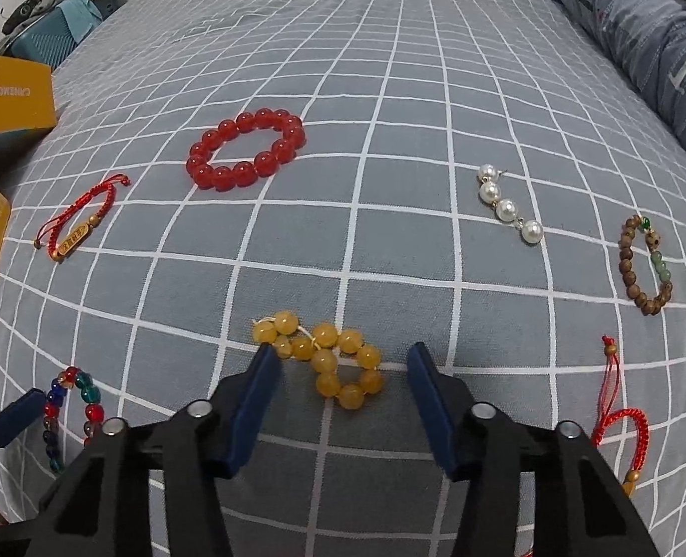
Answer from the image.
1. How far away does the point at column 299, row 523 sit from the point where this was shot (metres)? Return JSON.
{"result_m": 0.092}
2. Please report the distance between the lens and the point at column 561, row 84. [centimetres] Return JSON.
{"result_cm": 22.8}
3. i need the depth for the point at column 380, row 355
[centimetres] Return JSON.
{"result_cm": 11.9}
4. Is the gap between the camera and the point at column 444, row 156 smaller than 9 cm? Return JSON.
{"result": false}
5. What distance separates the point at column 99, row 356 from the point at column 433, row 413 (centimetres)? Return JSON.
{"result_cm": 16.0}
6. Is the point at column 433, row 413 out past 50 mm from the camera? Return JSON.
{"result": true}
